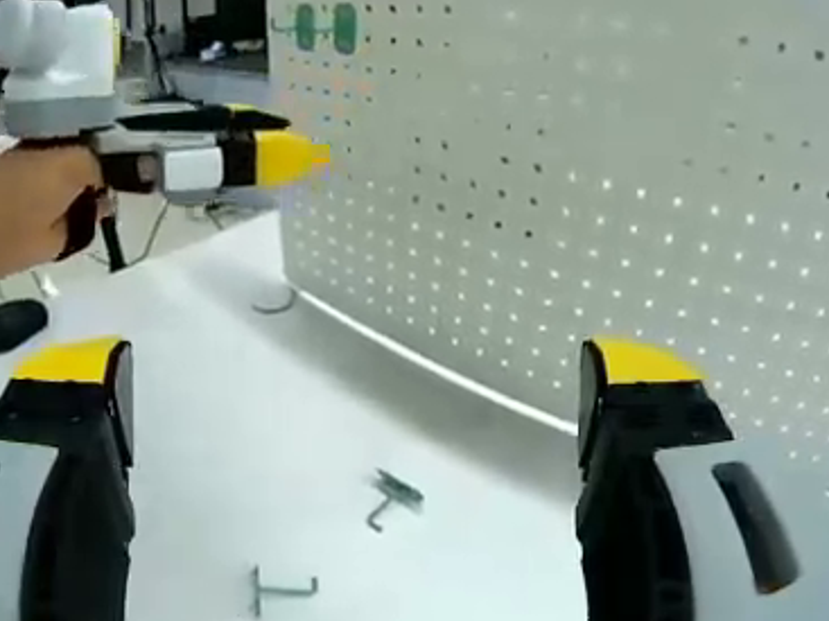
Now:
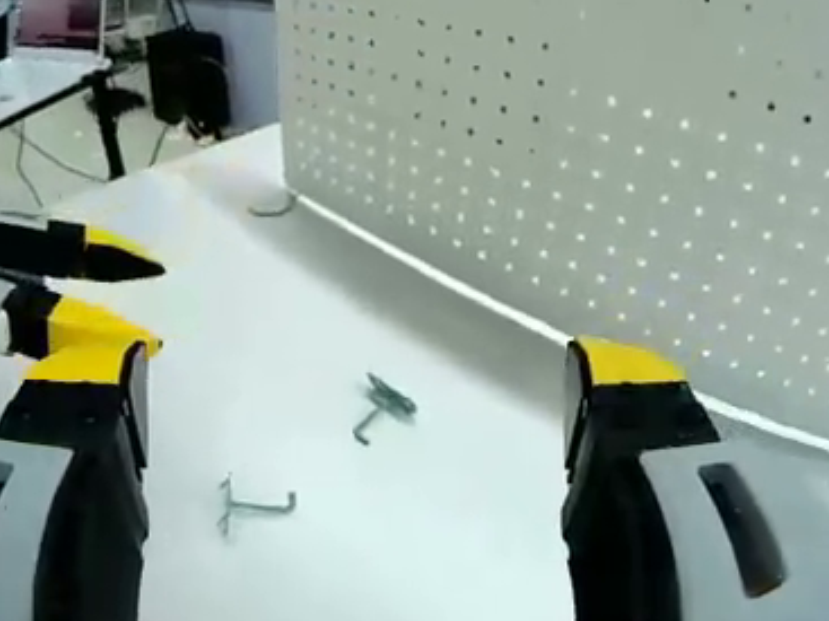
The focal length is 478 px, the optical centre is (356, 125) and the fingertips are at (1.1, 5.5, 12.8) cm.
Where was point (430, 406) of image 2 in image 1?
[438, 495]
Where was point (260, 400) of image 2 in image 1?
[276, 493]
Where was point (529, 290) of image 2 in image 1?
[529, 361]
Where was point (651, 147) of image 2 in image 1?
[645, 225]
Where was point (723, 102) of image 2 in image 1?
[715, 178]
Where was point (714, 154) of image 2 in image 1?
[707, 227]
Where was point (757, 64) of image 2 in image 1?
[747, 140]
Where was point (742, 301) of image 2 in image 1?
[736, 359]
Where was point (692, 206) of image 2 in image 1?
[686, 277]
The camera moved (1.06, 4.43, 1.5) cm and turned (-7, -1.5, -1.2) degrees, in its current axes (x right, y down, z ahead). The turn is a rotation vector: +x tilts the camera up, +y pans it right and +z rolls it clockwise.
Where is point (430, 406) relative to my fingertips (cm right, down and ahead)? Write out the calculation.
Same point in image 1: (438, 495)
Lens distortion: too large to triangulate
Depth ≈ 28.9 cm
Right of the camera ≈ 5.1 cm
Down from the camera ≈ 19.7 cm
From the fingertips = (right, down, depth) - fingertips = (5.1, 19.7, 28.9) - (1.1, 5.5, 12.8) = (4.0, 14.2, 16.1) cm
If I closed now, would that point be between the fingertips? no
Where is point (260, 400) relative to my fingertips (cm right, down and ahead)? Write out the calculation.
Same point in image 1: (276, 493)
Lens distortion: too large to triangulate
Depth ≈ 29.3 cm
Right of the camera ≈ -6.8 cm
Down from the camera ≈ 19.5 cm
From the fingertips = (right, down, depth) - fingertips = (-6.8, 19.5, 29.3) - (1.1, 5.5, 12.8) = (-7.9, 14.0, 16.5) cm
If I closed now, would that point be between the fingertips? no
